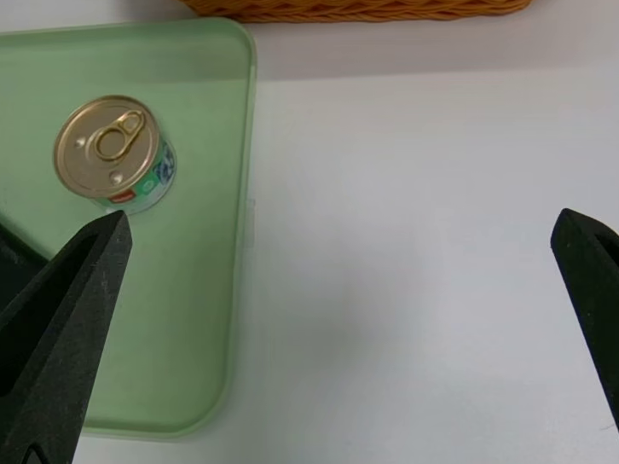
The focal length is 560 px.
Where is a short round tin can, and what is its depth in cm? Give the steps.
Position in the image: (114, 161)
Edge pixels: (62, 127), (173, 176)
Size in pixels = √((173 − 62)² + (176 − 127)²) = 121 px
Physical size ≈ 7.2 cm
Distance from the camera = focal length × physical size / size in pixels = 560 × 7.2 / 121 = 33.3 cm
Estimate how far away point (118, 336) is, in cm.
32.3
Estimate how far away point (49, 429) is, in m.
0.079
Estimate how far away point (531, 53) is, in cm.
34.0
